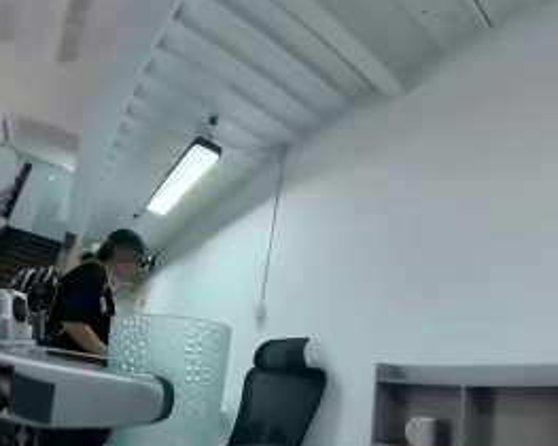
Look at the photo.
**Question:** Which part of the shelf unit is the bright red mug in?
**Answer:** The mug is white, not red.

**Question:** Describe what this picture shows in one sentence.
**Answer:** A tilted view of a white-walled room shows a bumpy clear glass in front, a person in dark clothes and a cap on the left, an office chair, and a grey shelf with a mug.

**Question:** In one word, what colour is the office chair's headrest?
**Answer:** Black

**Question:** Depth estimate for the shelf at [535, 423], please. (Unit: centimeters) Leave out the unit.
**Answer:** 57.3

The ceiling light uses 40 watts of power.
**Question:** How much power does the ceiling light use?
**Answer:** 40 watts

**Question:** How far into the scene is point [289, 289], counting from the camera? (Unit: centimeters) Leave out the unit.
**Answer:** 176.1

